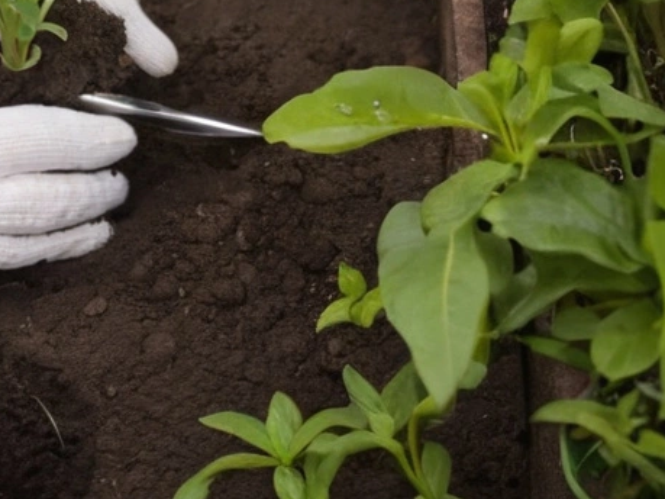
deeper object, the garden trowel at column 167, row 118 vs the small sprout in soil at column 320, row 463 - The garden trowel
